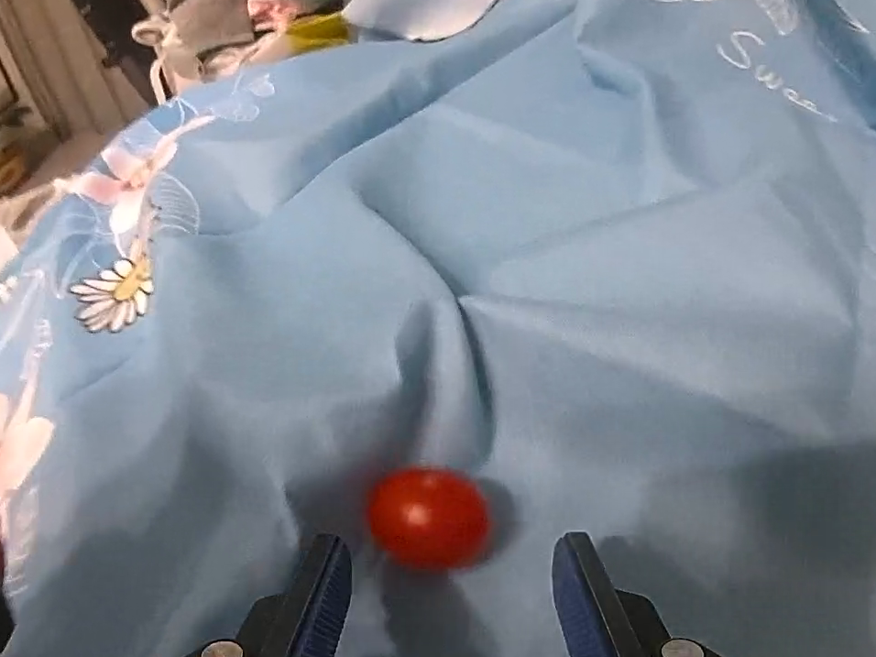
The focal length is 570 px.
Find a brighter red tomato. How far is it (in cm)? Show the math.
Pixel: (425, 516)
Opposite edges: (367, 518), (489, 518)
Size in pixels = 489 - 367 = 122 px
Physical size: about 2.9 cm
Depth = focal length * physical size / size in pixels = 570 * 2.9 / 122 = 13.5 cm
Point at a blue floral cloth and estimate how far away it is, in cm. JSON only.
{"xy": [721, 251], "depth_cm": 15.2}
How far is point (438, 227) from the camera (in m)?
0.206
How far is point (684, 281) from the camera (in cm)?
14.8
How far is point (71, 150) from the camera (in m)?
1.537
